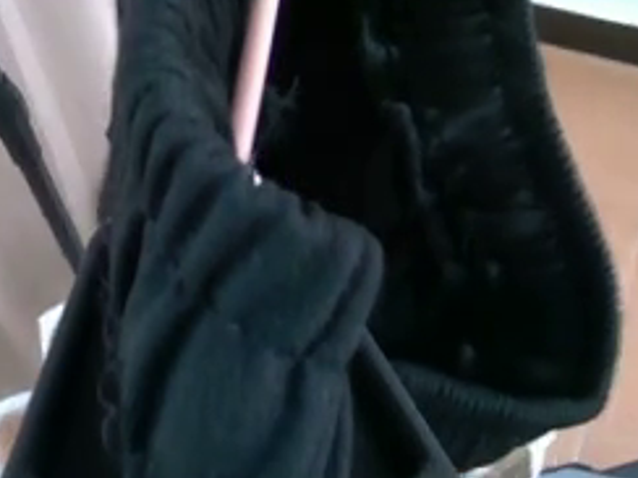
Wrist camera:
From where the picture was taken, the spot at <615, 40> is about 5 feet away.
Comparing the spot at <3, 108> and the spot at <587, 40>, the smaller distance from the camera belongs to the spot at <3, 108>.
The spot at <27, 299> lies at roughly 4 feet from the camera.
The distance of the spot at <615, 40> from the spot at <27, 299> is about 4 feet.
